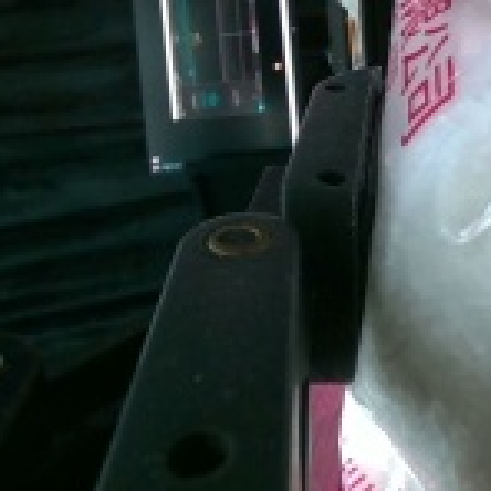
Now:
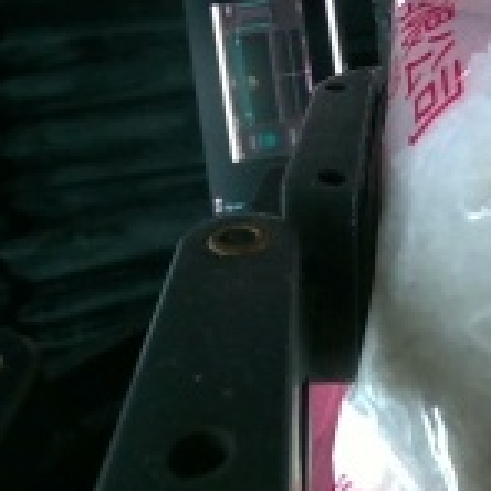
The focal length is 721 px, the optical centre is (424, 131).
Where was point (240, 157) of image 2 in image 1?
[181, 116]
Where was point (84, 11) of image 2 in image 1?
out of view
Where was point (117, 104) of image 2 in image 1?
[54, 55]
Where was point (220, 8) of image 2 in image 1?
out of view
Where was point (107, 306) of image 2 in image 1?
[36, 263]
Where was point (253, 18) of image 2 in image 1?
out of view
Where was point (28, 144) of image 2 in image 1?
out of view
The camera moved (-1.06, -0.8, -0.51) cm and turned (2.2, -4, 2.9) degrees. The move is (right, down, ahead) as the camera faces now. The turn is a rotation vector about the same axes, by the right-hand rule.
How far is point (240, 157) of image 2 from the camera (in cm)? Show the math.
In image 1: (181, 116)
Lens distortion: small
With the camera's turn undone = (181, 116) rotated by (-2.2, 4, -2.9) degrees = (236, 155)
Parallax in x = 236 - 240 = -4 px, too small to triangulate
Estimated depth ≈ 168.8 cm
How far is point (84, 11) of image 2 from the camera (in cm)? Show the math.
In image 1: out of view, so can't triangulate
Estimated depth ≈ 190.5 cm
